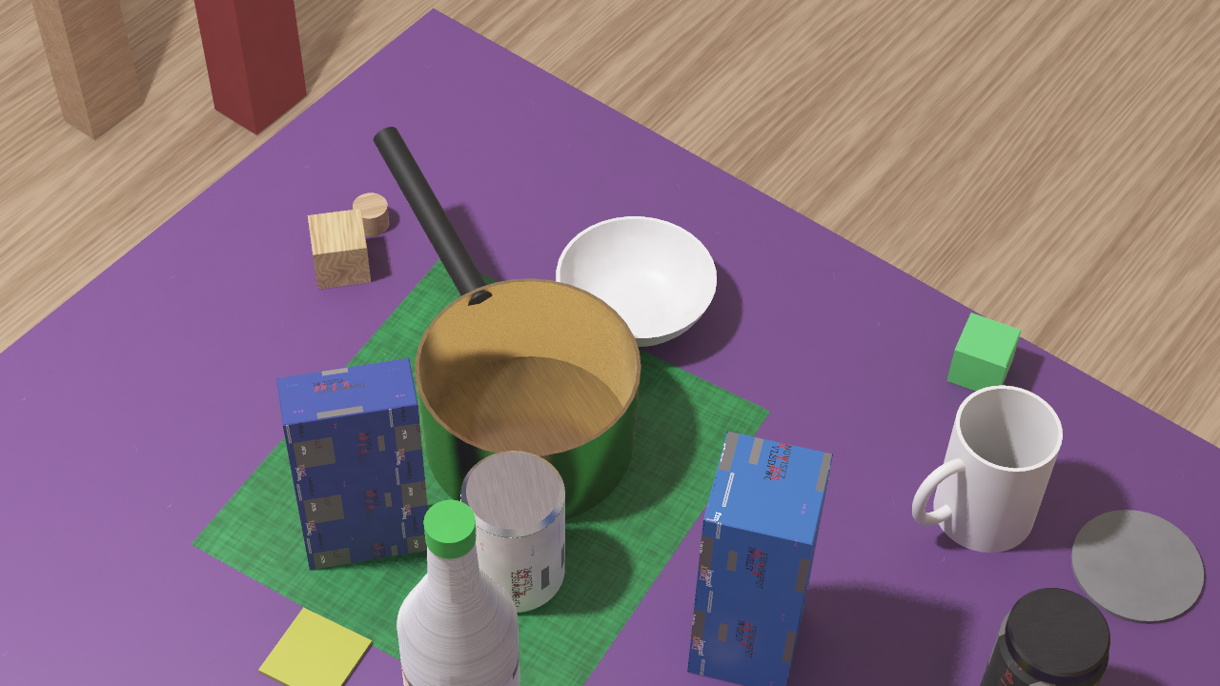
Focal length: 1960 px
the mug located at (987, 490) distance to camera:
1.43 m
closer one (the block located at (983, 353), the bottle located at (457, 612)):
the bottle
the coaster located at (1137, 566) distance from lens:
1.48 m
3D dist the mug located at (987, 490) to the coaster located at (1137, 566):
0.15 m
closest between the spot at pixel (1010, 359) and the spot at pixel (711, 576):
the spot at pixel (711, 576)
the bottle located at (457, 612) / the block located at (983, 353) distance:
0.56 m
